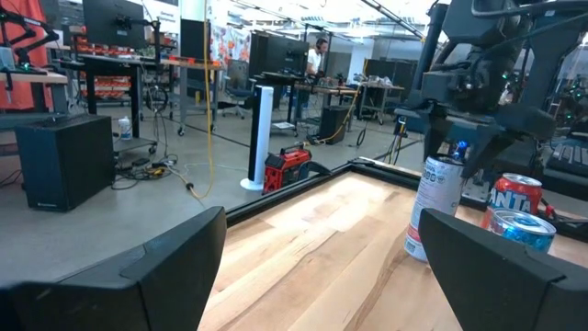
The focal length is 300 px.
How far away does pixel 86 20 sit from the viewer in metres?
2.247

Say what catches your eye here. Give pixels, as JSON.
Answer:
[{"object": "tall white canned beverage", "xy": [436, 207]}]

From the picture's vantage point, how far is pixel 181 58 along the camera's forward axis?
343.4 cm

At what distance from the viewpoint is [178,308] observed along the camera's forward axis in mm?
72

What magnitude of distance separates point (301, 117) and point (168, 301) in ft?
16.213

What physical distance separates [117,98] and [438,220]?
4.698 meters

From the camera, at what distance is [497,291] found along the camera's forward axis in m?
0.072

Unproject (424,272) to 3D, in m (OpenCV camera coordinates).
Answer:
(0.182, 0.149, 0.423)

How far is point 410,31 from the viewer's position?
16.323 feet

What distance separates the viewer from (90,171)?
6.809 feet

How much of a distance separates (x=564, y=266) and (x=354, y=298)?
325 mm

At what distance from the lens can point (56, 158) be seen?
176.0 cm

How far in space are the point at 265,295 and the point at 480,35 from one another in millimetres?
373

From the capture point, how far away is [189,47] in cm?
347.4

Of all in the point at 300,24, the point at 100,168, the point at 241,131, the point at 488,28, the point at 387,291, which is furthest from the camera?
the point at 300,24

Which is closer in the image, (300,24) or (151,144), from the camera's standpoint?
(151,144)

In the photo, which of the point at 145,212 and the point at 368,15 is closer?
the point at 145,212

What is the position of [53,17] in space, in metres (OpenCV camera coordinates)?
(-2.710, -1.682, 3.286)
